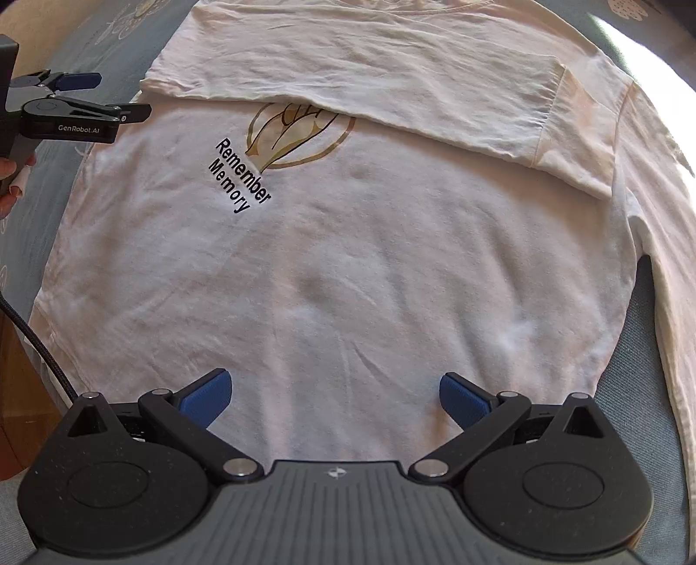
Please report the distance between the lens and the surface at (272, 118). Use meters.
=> About 0.198 m from the camera.
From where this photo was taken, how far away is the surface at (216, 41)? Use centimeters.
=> 23.2 cm or so.
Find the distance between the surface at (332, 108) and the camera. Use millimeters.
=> 182 mm.
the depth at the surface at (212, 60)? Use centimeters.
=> 22.5 cm or so.
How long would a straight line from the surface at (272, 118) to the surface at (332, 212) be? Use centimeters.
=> About 9.3 cm apart.
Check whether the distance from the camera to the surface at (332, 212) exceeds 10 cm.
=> yes
